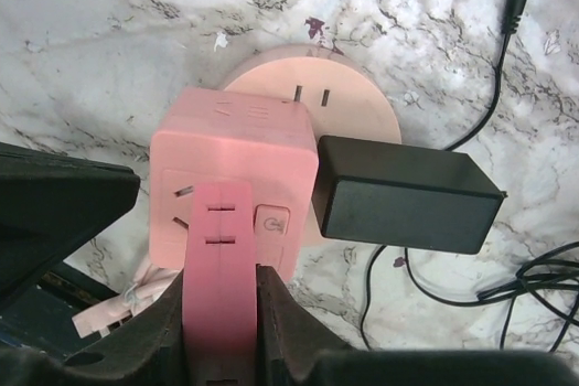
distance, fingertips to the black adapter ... 0.067 meters
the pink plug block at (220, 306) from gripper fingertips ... 0.048 meters
